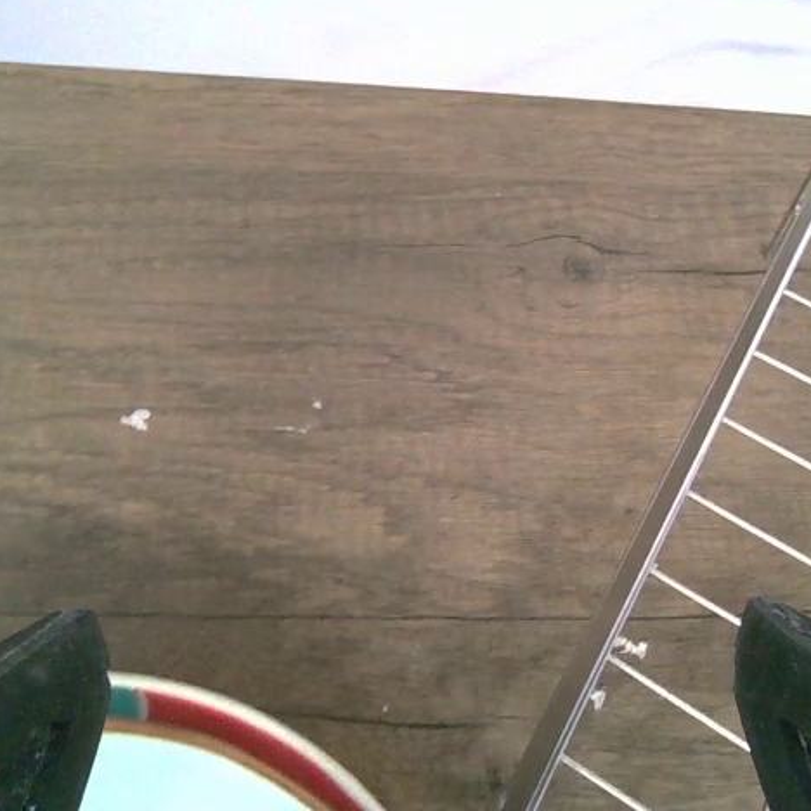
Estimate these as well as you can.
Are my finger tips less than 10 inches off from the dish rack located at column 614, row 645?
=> Yes
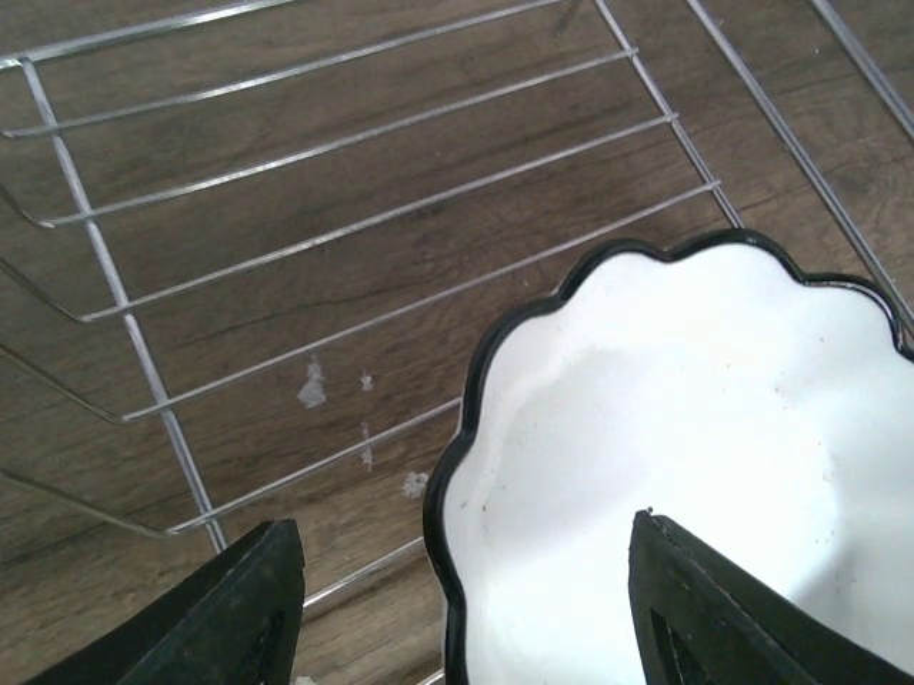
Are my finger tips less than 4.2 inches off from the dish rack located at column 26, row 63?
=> No
